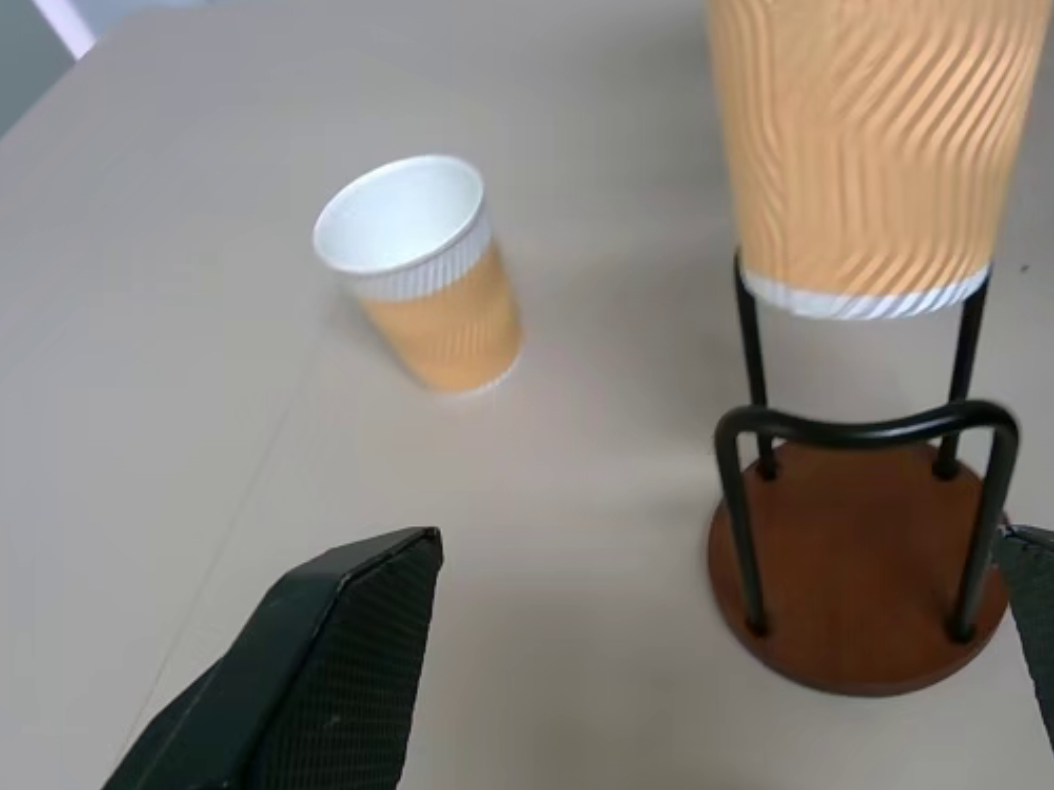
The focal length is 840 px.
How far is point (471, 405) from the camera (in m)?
0.380
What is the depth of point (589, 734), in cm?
28.0
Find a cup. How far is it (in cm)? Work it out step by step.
Pixel: (405, 234)
Edges: (385, 164), (445, 390)
Size in pixels = sqrt((445 - 385)^2 + (390 - 164)^2) = 234 px
True size ≈ 10.0 cm
Distance = focal length * true size / size in pixels = 840 * 10.0 / 234 = 35.9 cm
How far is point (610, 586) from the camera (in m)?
0.310
